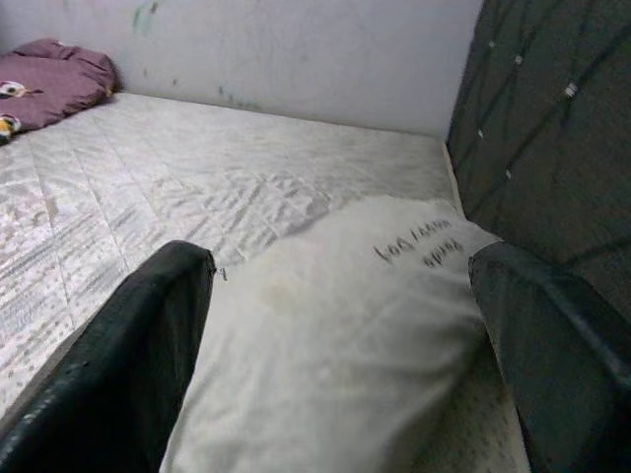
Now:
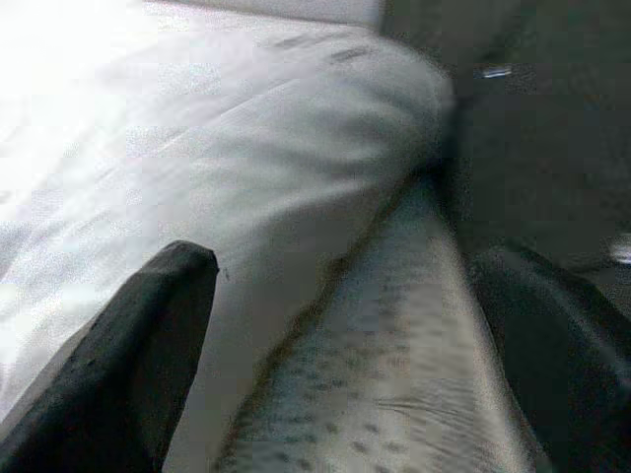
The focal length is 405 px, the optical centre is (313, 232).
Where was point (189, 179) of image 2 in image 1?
[335, 403]
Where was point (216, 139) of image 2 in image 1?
[350, 362]
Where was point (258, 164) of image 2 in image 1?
[379, 386]
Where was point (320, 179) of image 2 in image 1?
[420, 391]
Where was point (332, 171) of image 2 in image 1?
[428, 381]
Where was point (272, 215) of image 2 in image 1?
[389, 435]
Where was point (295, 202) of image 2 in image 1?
[403, 419]
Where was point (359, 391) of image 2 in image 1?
out of view
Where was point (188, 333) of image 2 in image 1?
on the gripper
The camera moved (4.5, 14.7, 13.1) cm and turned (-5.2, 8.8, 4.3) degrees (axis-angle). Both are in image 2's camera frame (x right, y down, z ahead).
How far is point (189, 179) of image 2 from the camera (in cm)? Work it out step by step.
Same point in image 1: (335, 403)
Lens distortion: small
Corrected for the turn = (335, 403) rotated by (5.2, -8.8, -4.3) degrees = (284, 362)
Shift in y = 362 - 179 = 183 px
Pixels from centre = 362 - 232 = 130 px
Depth = (focal length · move down - pixels from centre · move ahead) / shift = (405 · 14.7 - 130 · 13.1) / 183 = (5953.5 - 1703) / 183 = 4250.5 / 183 = 23.2 cm
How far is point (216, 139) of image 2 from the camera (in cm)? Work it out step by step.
Same point in image 1: (350, 362)
Lens distortion: small
Corrected for the turn = (350, 362) rotated by (5.2, -8.8, -4.3) degrees = (296, 321)
Shift in y = 321 - 139 = 182 px
Pixels from centre = 321 - 232 = 89 px
Depth = (focal length · move down - pixels from centre · move ahead) / shift = (405 · 14.7 - 89 · 13.1) / 182 = (5953.5 - 1165.9) / 182 = 4787.6 / 182 = 26.3 cm
